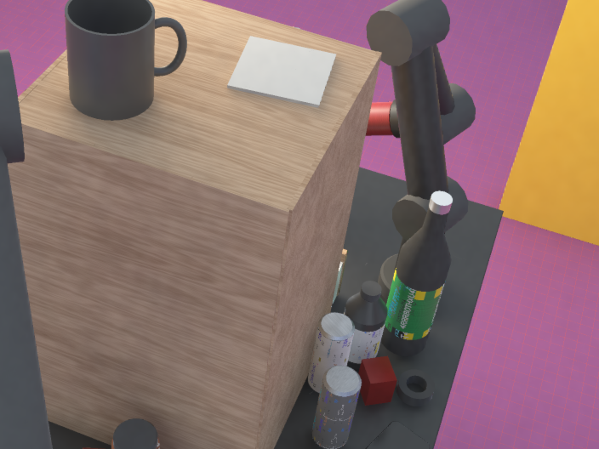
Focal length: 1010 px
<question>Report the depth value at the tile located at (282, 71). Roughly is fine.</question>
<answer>118cm</answer>
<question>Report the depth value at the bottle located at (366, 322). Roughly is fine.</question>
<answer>149cm</answer>
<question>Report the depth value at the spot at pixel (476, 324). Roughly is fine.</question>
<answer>261cm</answer>
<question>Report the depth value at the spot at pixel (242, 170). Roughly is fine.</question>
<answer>105cm</answer>
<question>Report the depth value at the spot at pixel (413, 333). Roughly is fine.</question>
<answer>155cm</answer>
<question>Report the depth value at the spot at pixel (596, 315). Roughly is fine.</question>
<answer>268cm</answer>
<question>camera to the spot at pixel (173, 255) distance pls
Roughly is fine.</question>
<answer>111cm</answer>
